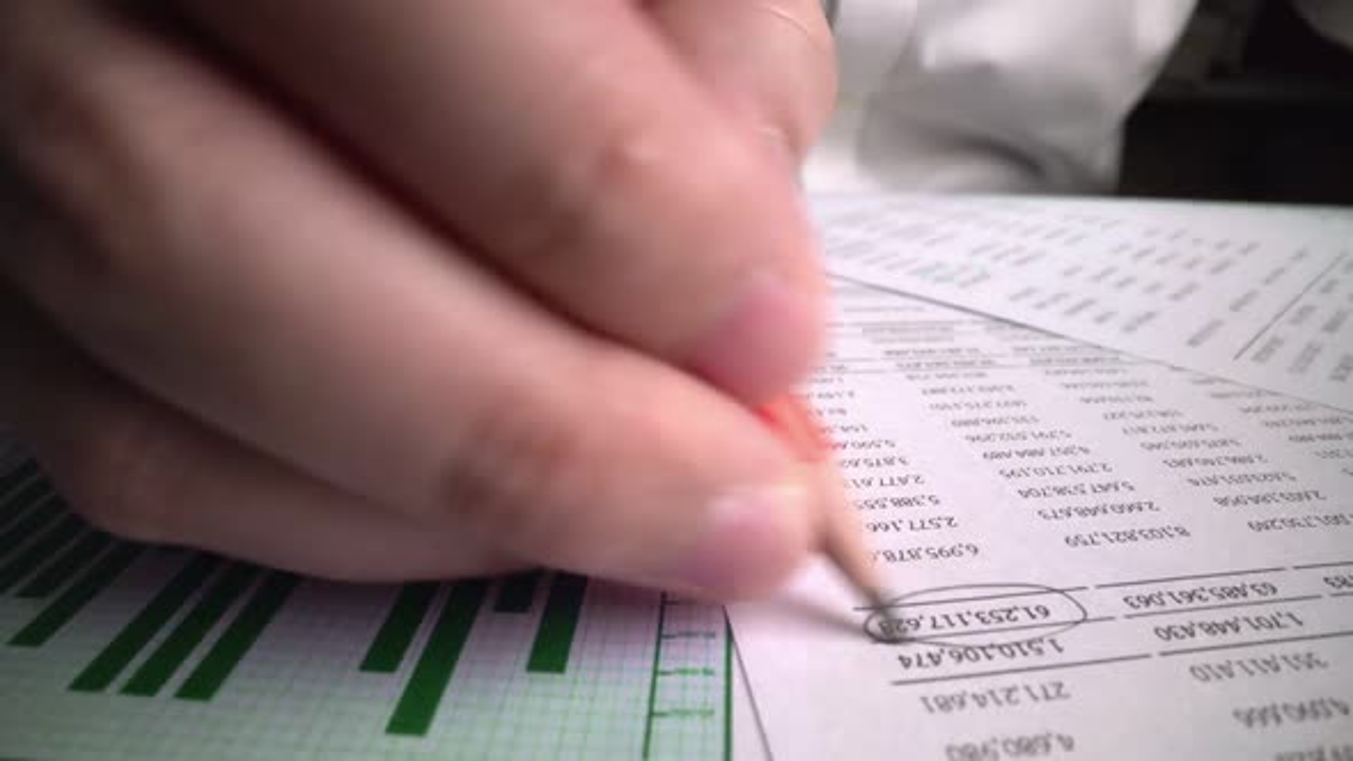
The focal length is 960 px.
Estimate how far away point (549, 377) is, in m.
0.083
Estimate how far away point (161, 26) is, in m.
0.082
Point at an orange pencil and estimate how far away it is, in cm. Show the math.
Position in the image: (828, 496)
Edges: (783, 397), (884, 613)
Span in pixels = √((884 − 783)² + (613 − 397)²) = 238 px
Actual span ≈ 2.6 cm
Depth = focal length × actual span ÷ span in pixels = 960 × 2.6 ÷ 238 = 10.5 cm
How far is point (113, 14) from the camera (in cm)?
8.1
